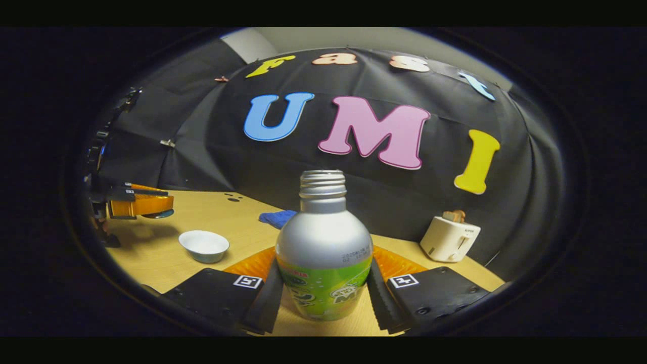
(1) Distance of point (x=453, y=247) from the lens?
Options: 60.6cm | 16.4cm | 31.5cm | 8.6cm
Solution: 31.5cm
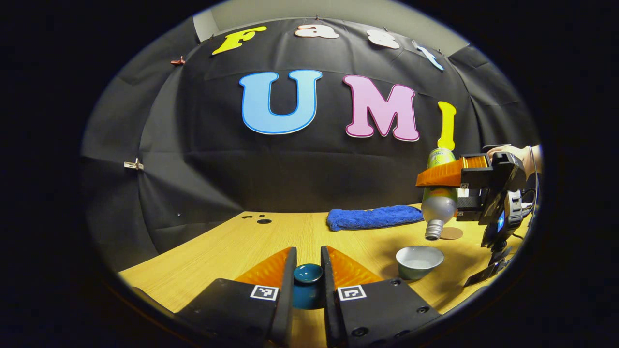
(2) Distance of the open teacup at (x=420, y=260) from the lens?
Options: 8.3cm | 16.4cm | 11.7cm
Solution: 16.4cm
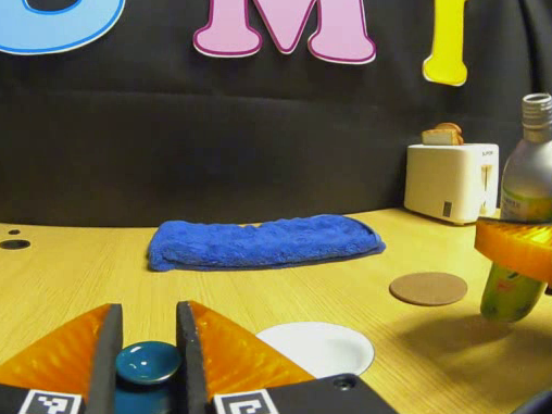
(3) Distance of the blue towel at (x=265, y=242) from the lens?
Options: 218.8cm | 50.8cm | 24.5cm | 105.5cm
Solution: 50.8cm
